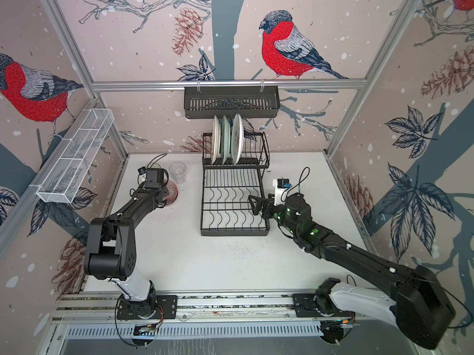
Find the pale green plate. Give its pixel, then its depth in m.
(225, 132), 0.780 m
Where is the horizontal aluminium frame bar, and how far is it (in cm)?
(96, 85), 94.4 cm
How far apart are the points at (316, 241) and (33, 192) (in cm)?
81.8
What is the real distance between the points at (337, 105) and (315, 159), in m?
0.304
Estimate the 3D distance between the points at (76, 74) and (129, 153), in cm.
49.1
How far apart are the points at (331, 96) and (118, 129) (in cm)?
108.3
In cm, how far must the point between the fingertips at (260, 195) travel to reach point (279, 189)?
11.5
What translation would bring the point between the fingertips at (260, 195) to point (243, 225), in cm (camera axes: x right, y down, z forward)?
-4.8, 14.2, 10.6
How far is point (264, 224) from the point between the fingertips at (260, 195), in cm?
18.8
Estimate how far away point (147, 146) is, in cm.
123.7
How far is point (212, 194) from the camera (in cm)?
102.6
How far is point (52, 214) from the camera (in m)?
0.749
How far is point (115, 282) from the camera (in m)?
0.508
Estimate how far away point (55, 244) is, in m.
0.759
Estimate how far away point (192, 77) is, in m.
0.957
